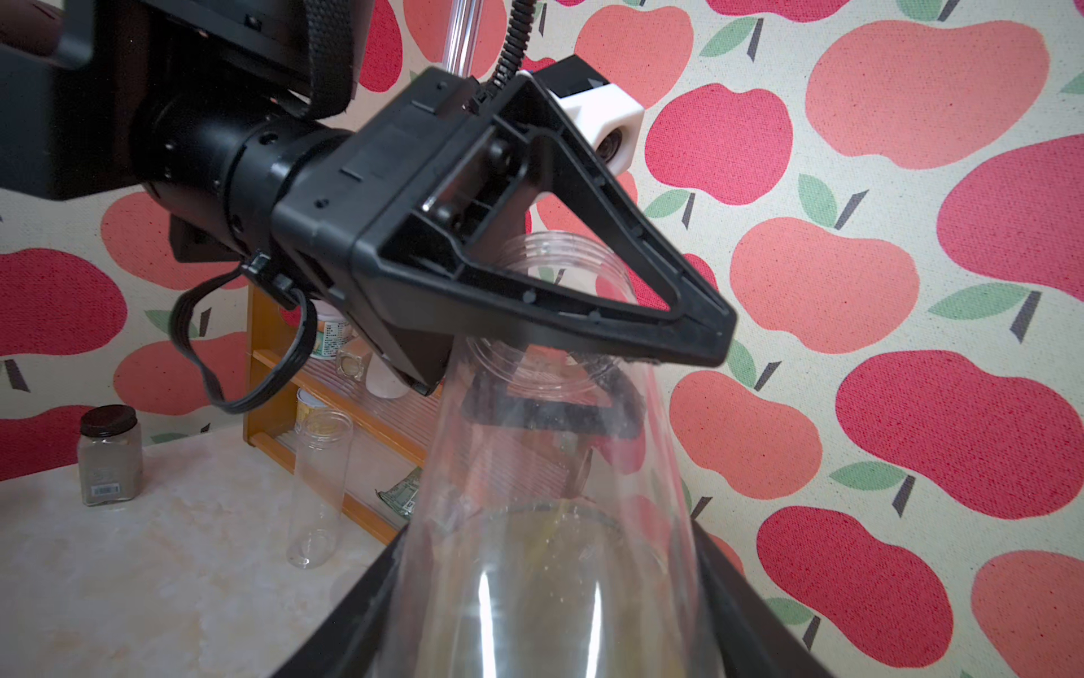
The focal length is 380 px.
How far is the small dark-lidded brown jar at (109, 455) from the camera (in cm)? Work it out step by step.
Real size ≈ 11.3 cm
Edge pixels: (105, 405), (114, 503)
Apparent size = √((114 - 105)² + (503 - 405)²) = 98 px
Depth = focal length · real size / apparent size = 380 · 11.3 / 98 = 43.8 cm
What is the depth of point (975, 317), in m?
0.391
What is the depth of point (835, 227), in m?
0.447
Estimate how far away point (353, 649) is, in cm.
6.1
